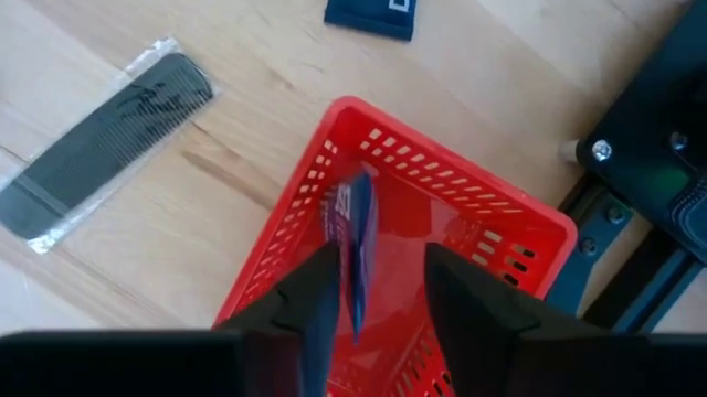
Query: How much distance lies between the wrapped comb at pixel <105, 131> and the red tray at pixel <464, 181>, point to point?
Result: 0.179 m
Query: From the camera, how far is pixel <133, 240>?
Result: 0.190 m
Query: From the camera, how far is the red tray at pixel <464, 181>?
Result: 0.149 m
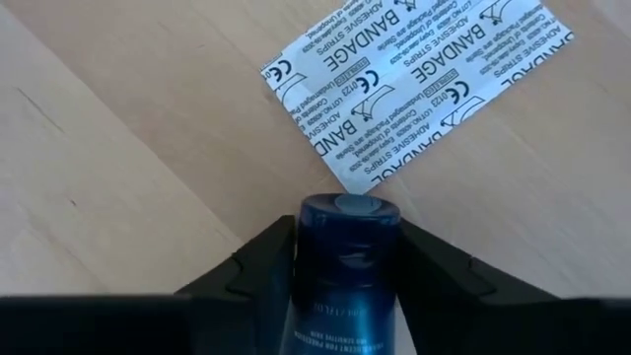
Query: How much distance lies between the short dark blue tube at pixel <344, 286> and the white bandage sachet at pixel <414, 80>, point to point?
Result: 0.071 m
Query: From the camera, how far is pixel <501, 268>?
Result: 0.108 m
Query: From the camera, how far is the round cap at pixel <308, 258>?
Result: 0.089 m
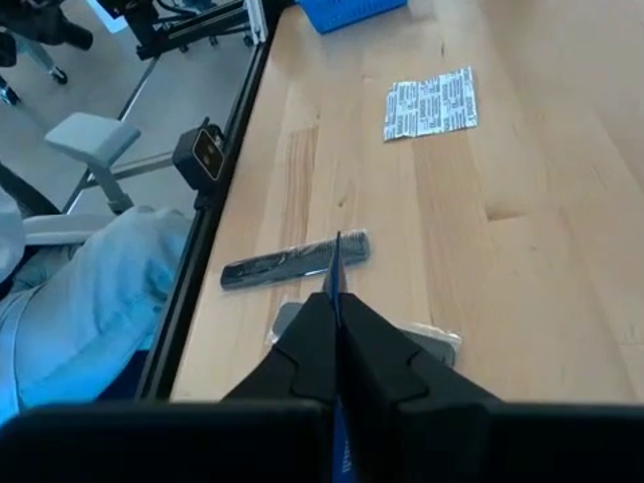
Query: How much distance lies between the black comb at pixel <294, 260> and pixel <121, 109>, point to point?
Result: 3.061 m
Query: From the camera, how far is pixel <187, 317>?
Result: 0.357 m
Query: From the camera, how far is pixel <358, 204>?
Result: 0.373 m
